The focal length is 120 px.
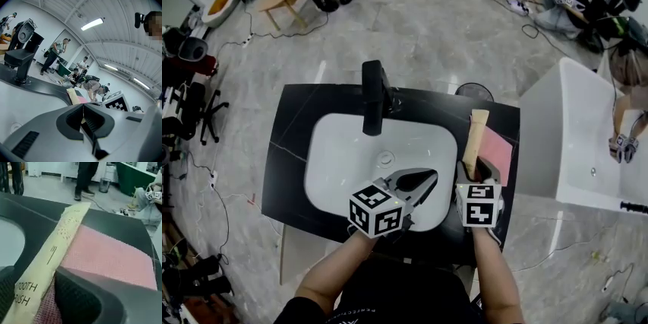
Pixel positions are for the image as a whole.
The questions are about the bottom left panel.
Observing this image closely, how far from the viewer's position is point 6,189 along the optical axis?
4.513 ft

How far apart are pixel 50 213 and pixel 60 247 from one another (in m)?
0.106

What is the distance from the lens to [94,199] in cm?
217.4

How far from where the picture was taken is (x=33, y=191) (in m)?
2.042

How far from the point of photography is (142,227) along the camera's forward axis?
0.795ft

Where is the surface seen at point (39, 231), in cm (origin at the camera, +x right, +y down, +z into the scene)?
(-6.3, -1.6, 17.7)

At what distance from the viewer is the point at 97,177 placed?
2.581 meters

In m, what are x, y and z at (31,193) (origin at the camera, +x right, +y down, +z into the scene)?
(-0.889, -0.915, 1.946)

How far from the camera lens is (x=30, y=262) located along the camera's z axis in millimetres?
134

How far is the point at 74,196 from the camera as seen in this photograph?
6.938ft

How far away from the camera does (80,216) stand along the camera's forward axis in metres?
0.191

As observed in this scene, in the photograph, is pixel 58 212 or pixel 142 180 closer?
pixel 58 212

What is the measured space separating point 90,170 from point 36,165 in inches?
67.64

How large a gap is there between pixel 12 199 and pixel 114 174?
3193 mm

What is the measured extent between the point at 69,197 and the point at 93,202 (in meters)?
0.438

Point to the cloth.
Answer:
(111, 259)

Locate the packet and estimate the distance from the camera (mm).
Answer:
(49, 261), 119 mm

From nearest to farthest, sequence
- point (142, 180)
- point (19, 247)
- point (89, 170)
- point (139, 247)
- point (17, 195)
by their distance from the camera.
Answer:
point (19, 247), point (139, 247), point (17, 195), point (89, 170), point (142, 180)

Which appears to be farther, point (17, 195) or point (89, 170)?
point (89, 170)
